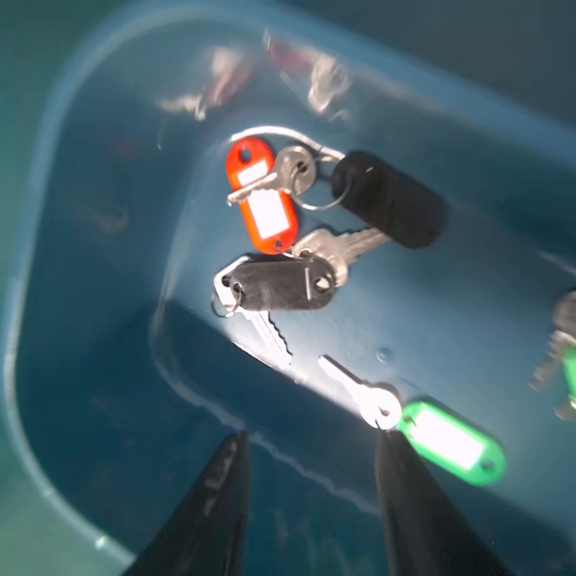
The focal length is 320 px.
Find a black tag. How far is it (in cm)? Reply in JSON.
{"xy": [388, 198], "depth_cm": 13.1}
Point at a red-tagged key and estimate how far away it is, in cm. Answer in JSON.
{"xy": [269, 214], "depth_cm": 14.0}
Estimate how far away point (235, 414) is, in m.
0.161
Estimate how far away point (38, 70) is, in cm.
16.1
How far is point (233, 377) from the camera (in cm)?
16.2
